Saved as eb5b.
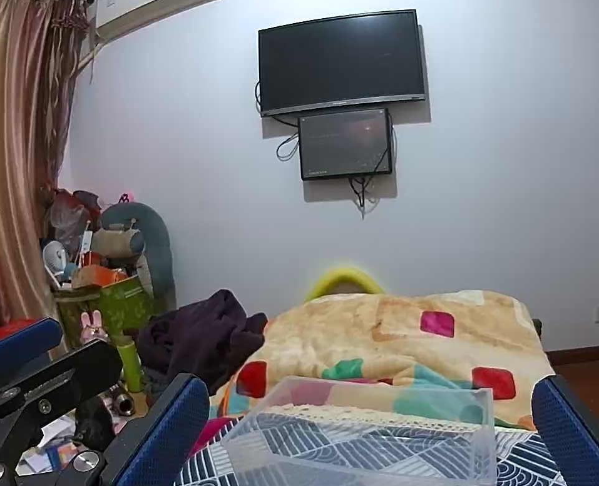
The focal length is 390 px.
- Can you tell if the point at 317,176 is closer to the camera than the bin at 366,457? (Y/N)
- N
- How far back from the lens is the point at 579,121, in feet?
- Roughly 4.5 ft from the viewpoint.
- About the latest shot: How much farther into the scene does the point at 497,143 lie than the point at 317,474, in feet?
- I'd say 3.9 ft.
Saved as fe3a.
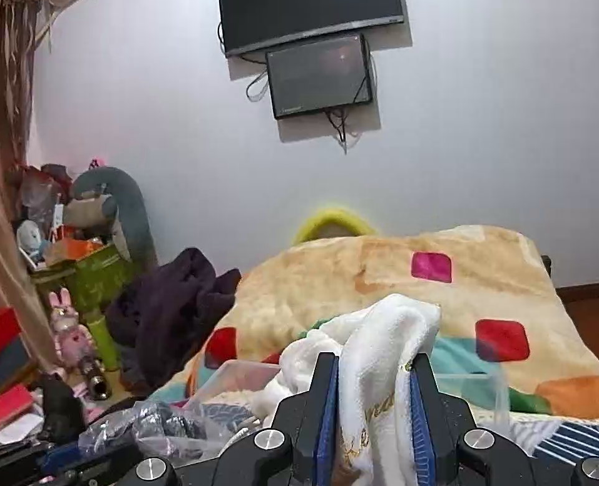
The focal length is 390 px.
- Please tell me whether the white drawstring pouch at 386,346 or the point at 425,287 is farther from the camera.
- The point at 425,287 is the more distant one.
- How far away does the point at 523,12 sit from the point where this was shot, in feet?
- Depth: 3.8 ft.
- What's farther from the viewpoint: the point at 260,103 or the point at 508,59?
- The farther one is the point at 260,103.
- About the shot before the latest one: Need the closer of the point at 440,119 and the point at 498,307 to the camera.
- The point at 498,307, it seems.
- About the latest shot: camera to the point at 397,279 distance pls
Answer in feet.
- The point at 397,279 sits about 2.4 ft away.
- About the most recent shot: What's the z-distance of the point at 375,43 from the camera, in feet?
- Roughly 4.5 ft from the viewpoint.
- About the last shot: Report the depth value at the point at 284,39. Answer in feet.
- The camera is 4.5 ft from the point at 284,39.
